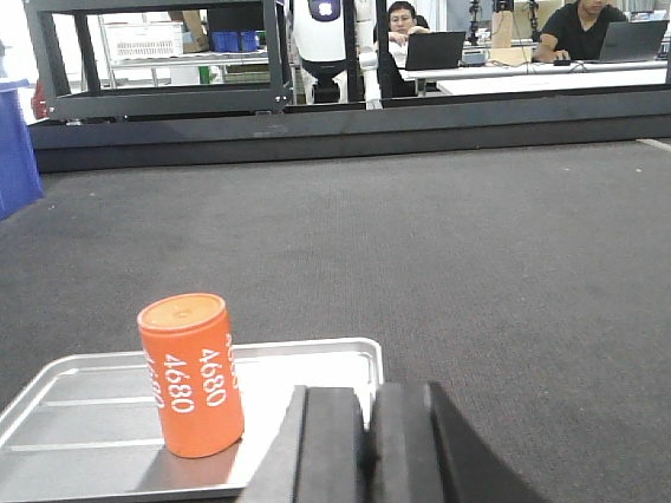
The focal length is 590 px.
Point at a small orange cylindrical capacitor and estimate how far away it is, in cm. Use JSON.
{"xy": [189, 376], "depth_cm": 30.4}
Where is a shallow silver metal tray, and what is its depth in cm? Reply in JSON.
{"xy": [64, 443], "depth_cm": 34.2}
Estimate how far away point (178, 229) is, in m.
0.705
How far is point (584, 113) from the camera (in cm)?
101.4
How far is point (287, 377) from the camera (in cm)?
39.2
